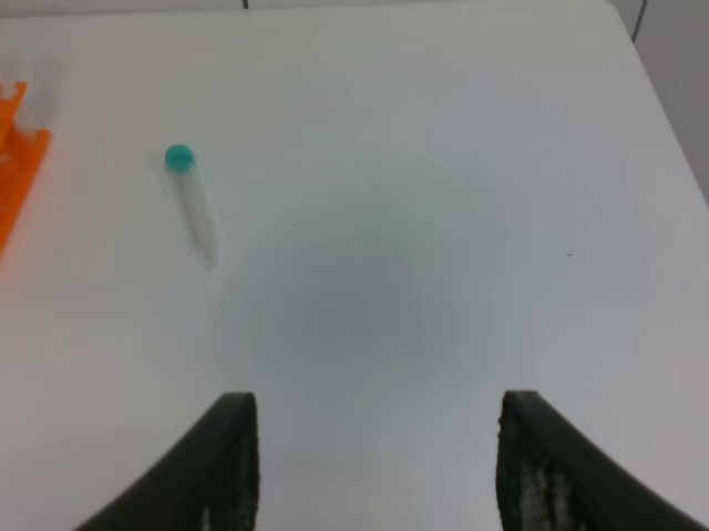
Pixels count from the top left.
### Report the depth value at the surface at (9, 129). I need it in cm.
49.9 centimeters

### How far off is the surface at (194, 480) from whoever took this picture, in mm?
87 millimeters

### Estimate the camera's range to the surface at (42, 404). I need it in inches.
16.1 inches

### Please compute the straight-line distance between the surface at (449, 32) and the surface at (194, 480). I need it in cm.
63.3 centimeters

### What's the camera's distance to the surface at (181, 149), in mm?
538 millimeters

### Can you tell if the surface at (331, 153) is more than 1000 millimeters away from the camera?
no

